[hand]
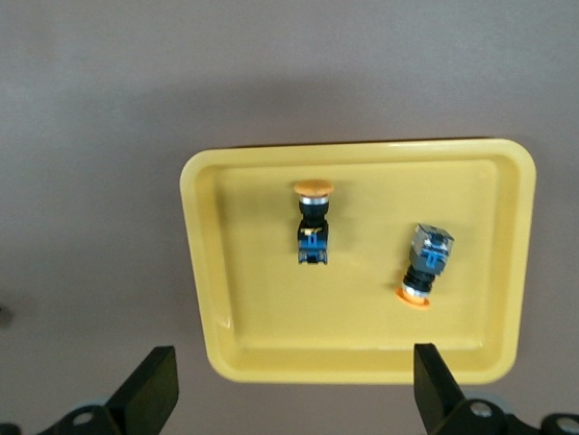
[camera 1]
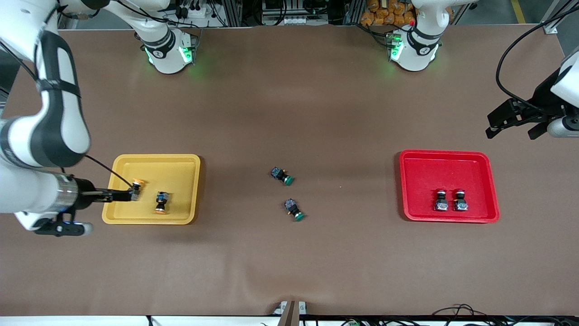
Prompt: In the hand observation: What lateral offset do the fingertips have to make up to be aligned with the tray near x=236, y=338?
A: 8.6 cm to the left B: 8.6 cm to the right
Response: A: 8.6 cm to the left

